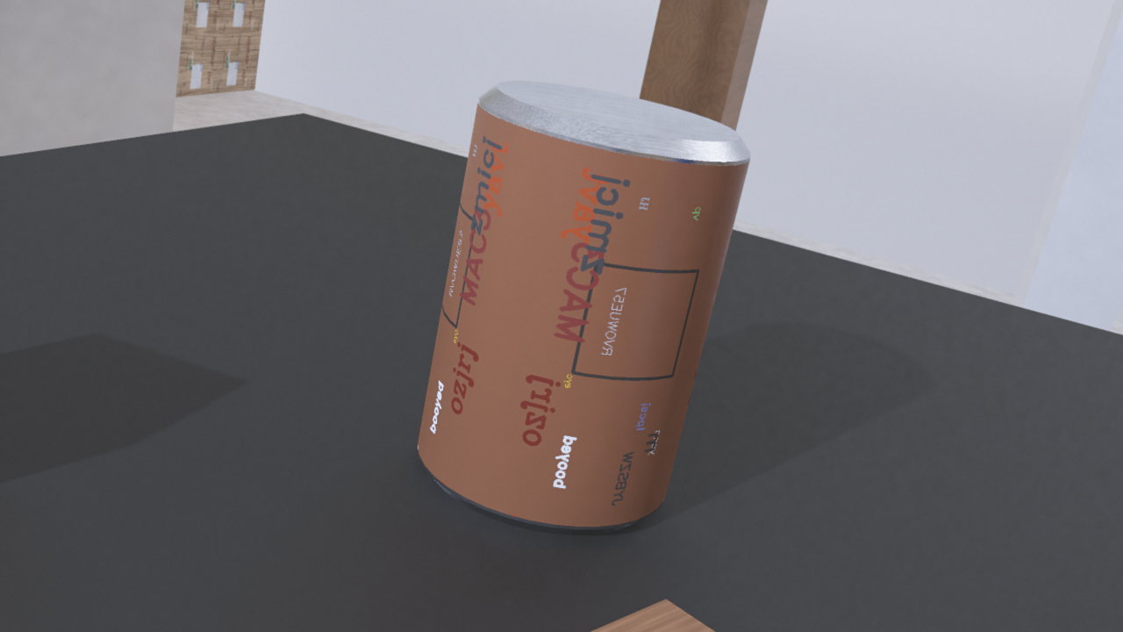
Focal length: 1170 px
the can @ (576,304) depth value ... 29 cm
point (638,104) depth value ... 33 cm
point (794,273) depth ... 65 cm
lens-to-point (843,475) distance ... 39 cm
distance camera to point (493,437) ... 31 cm
range to point (511,256) ... 29 cm
